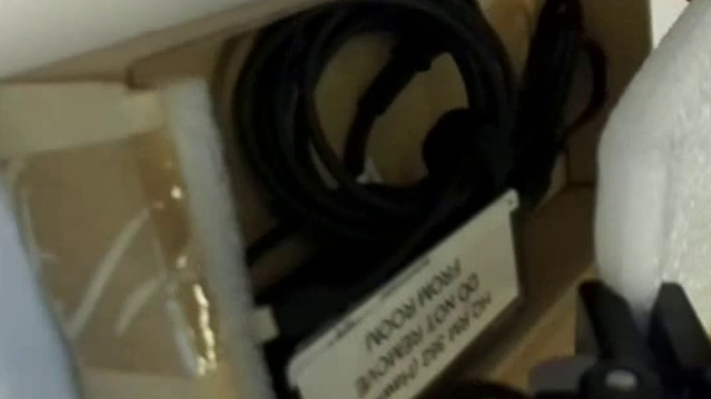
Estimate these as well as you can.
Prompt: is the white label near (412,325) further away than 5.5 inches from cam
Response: yes

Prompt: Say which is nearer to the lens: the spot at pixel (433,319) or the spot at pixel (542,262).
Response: the spot at pixel (433,319)

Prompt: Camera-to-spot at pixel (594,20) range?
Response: 14.3 inches

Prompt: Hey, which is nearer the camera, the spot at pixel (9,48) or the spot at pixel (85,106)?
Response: the spot at pixel (85,106)

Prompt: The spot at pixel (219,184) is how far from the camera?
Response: 6.7 inches

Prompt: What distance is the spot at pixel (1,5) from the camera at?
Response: 7.5 inches

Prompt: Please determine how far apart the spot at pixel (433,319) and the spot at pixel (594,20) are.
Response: 6.9 inches

